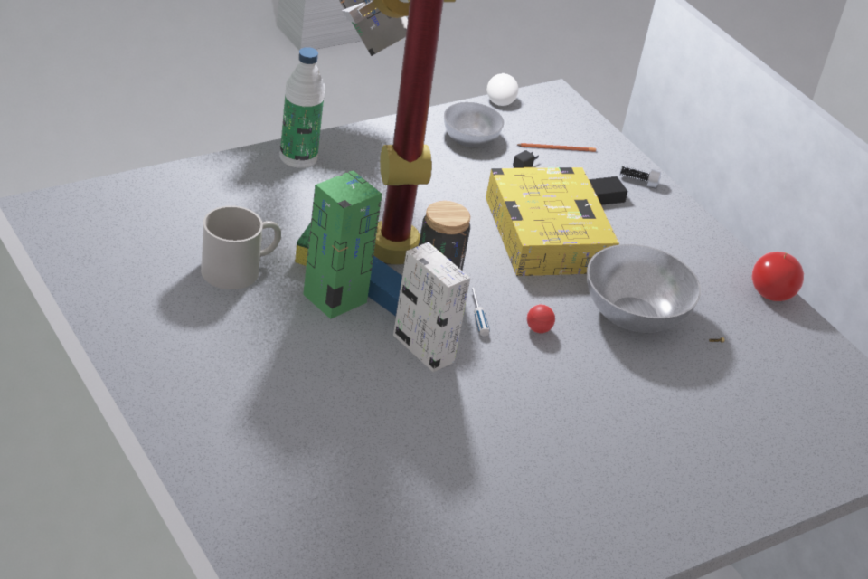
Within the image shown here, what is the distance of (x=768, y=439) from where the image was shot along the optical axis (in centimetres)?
217.1

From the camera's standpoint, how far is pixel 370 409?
2107 mm

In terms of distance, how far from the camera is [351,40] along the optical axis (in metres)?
4.472

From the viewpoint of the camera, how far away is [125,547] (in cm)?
176.4

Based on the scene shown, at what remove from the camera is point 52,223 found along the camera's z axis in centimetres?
232.6

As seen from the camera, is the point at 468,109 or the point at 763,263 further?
the point at 468,109

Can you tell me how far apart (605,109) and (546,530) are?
2.572m

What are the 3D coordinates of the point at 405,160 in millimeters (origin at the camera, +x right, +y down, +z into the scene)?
(-42, -190, 2255)

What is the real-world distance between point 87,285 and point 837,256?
1268mm

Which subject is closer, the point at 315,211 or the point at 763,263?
the point at 315,211

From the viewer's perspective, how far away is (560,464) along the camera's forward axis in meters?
2.075

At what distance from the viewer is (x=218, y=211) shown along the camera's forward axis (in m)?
2.264

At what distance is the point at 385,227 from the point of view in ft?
7.683

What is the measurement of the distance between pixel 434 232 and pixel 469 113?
503 millimetres

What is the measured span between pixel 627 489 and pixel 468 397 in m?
0.260

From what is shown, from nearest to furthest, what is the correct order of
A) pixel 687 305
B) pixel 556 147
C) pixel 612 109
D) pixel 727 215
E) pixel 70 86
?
pixel 687 305 < pixel 556 147 < pixel 727 215 < pixel 70 86 < pixel 612 109

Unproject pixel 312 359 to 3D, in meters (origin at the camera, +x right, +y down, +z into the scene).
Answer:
(-0.173, 0.100, 2.169)
